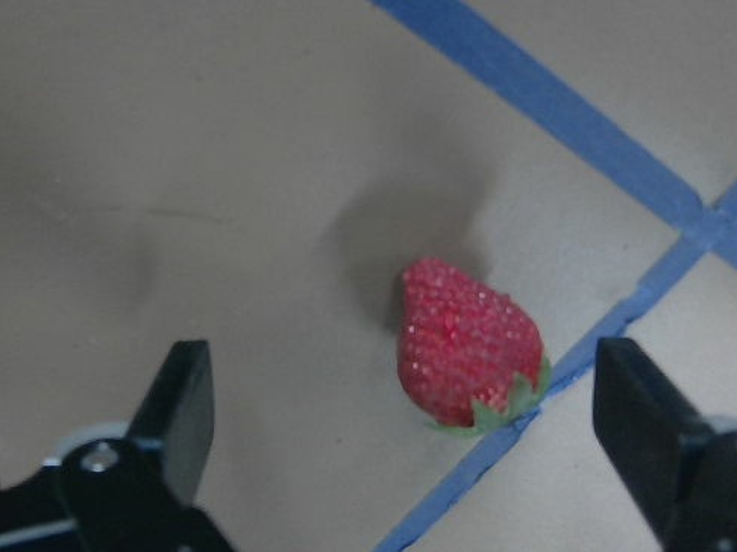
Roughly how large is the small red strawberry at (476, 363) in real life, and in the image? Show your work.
True span ≈ 3.5 cm
Endpoints: (404, 291), (524, 411)
Apparent span = sqrt((524 - 404)^2 + (411 - 291)^2) = 170 px
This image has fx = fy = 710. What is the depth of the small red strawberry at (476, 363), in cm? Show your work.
Depth = focal length * true span / apparent span = 710 * 3.5 / 170 = 14.6 cm
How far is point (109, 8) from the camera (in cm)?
12.4
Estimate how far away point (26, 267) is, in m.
0.143
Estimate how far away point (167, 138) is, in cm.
13.6
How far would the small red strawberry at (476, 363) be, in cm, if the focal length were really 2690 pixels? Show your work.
Depth = focal length * true span / apparent span = 2690 * 3.5 / 170 = 55.4 cm
